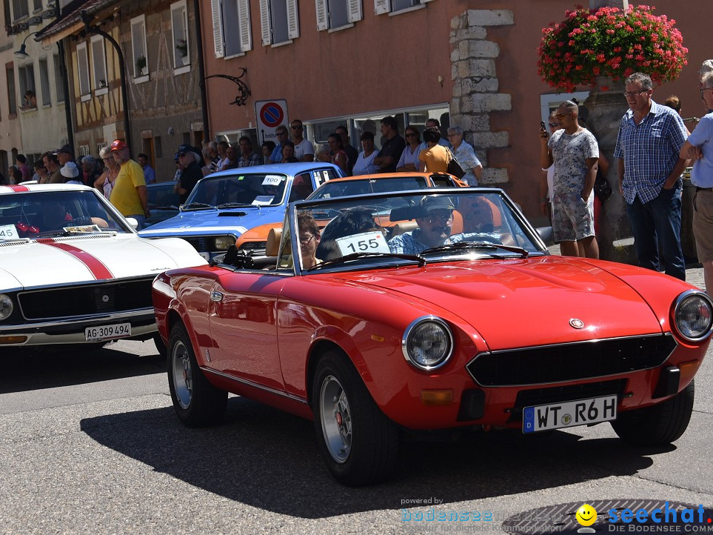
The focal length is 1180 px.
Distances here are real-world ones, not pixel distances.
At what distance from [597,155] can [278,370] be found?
18.6ft

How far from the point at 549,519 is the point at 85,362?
6814mm

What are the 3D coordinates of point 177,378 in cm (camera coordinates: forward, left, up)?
(755, 114, -71)

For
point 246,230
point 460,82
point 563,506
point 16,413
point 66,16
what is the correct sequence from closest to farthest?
point 563,506, point 16,413, point 246,230, point 460,82, point 66,16

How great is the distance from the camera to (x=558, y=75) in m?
14.4

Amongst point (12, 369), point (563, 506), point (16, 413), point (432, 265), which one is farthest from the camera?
point (12, 369)

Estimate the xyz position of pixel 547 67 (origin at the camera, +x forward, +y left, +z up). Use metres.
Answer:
(14.54, -2.34, 2.45)

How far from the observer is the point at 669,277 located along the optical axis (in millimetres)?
5804

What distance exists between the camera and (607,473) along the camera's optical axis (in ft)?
17.7

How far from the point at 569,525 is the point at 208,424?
10.3ft

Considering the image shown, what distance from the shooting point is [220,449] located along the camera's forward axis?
6561mm

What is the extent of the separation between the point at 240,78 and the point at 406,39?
8097mm

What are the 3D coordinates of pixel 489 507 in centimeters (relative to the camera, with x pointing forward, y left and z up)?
(493, -55, -100)

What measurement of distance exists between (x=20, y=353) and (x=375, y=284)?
15.5ft

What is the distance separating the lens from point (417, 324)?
4.95 meters

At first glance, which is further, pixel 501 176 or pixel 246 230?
pixel 501 176

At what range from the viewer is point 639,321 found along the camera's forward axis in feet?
17.2

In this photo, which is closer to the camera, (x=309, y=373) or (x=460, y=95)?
(x=309, y=373)

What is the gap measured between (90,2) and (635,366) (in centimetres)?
3221

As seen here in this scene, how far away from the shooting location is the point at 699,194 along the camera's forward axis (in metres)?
9.14

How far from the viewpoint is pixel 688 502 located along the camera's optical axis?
15.8 ft

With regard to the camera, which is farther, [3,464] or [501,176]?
[501,176]

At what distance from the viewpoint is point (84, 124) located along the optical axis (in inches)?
1555
